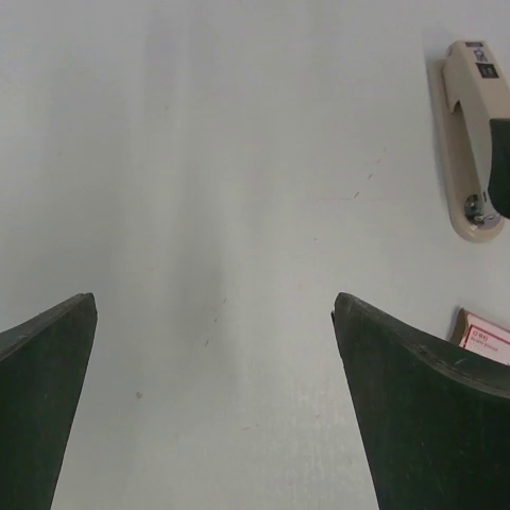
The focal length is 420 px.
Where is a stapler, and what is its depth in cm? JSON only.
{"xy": [488, 139], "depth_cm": 27.6}
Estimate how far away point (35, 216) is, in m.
0.30
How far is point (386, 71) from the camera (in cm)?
34.0
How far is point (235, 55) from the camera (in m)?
0.34
